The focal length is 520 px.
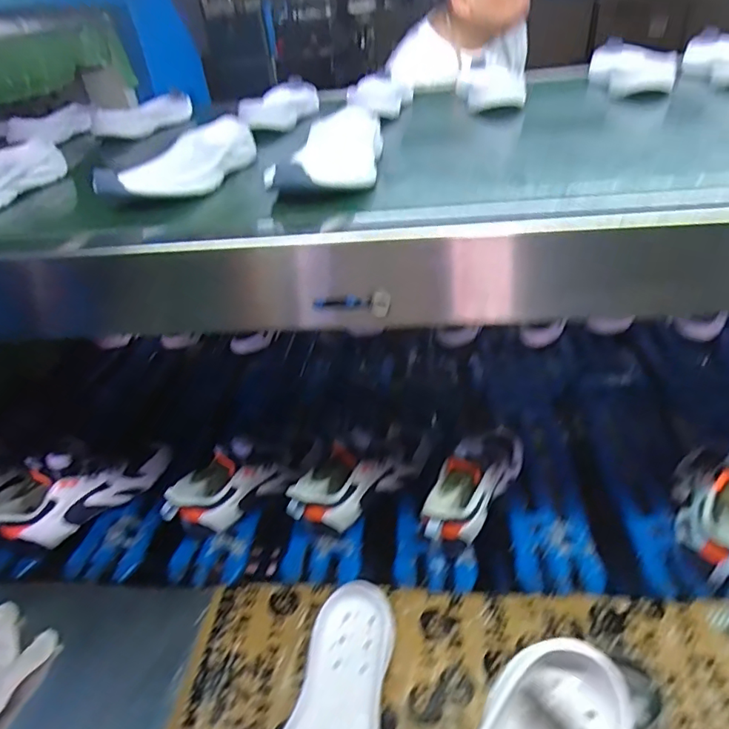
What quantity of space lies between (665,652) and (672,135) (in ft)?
2.17

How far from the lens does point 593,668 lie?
33.4 cm

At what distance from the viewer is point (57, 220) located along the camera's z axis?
638 mm

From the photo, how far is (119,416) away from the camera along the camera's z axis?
882 millimetres

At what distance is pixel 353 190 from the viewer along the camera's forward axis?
448 mm

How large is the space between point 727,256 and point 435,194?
27.49 inches

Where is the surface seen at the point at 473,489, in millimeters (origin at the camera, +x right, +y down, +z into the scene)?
(127, 146, 612)

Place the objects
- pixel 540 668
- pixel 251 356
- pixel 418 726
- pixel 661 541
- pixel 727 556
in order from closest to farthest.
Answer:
pixel 540 668 → pixel 418 726 → pixel 727 556 → pixel 661 541 → pixel 251 356

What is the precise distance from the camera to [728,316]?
3.013 ft

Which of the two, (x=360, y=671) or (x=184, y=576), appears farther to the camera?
(x=184, y=576)

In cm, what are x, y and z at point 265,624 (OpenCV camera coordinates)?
(-10.2, 26.9, 54.3)

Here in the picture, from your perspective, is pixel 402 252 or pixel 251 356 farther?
pixel 251 356

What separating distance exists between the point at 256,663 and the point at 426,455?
1.097ft

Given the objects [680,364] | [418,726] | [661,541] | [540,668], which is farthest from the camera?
[680,364]

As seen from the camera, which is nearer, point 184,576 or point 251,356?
point 184,576

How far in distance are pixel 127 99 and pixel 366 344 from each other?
0.64m

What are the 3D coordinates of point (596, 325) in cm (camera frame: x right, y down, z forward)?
(41.9, -7.0, 94.6)

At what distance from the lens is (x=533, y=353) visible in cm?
93.2

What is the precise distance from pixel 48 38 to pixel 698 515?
3.521ft

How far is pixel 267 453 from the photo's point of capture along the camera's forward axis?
0.69 metres

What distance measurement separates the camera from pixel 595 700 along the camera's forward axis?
0.33 meters

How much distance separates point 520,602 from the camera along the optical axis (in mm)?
529

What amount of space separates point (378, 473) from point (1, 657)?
1.437ft
